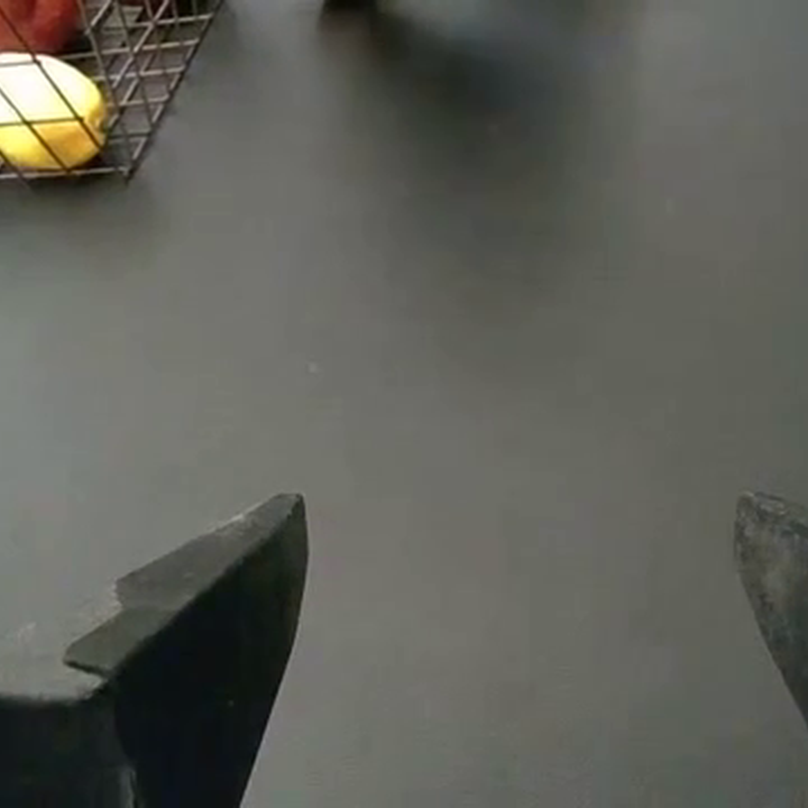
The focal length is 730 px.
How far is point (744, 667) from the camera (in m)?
0.183
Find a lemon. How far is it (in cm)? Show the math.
Position in the image: (28, 99)
Edge pixels: (25, 166), (35, 55)
Apparent size = √((35 - 25)² + (166 - 55)²) = 111 px
True size ≈ 5.0 cm
Depth = focal length · true size / apparent size = 730 · 5.0 / 111 = 32.9 cm
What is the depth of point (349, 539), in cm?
21.9
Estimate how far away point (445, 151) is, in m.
0.324
